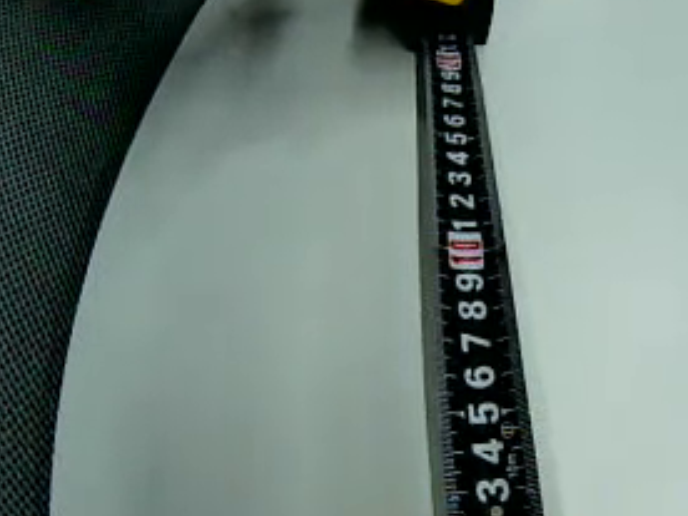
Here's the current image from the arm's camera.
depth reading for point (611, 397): 0.13 metres
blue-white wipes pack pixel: Not found
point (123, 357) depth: 0.18 metres
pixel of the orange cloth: Not in this picture
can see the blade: Yes
